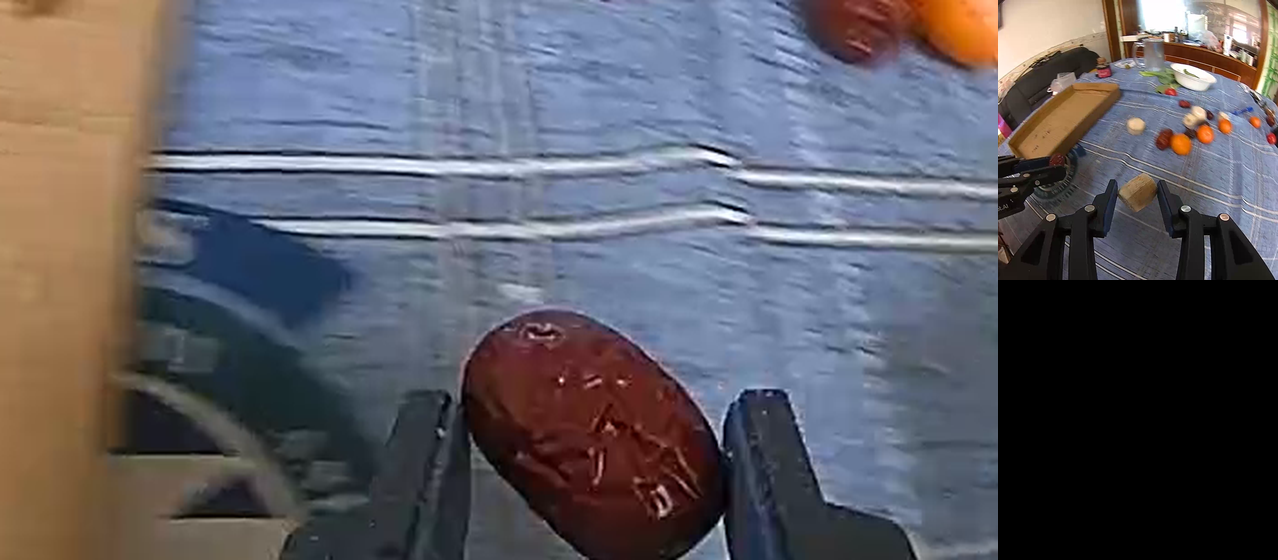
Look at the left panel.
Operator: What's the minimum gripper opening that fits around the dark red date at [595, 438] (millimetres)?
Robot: About 21 millimetres
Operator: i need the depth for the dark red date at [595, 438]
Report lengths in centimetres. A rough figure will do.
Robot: About 11 centimetres
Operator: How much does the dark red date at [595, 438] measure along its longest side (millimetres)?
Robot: About 32 millimetres
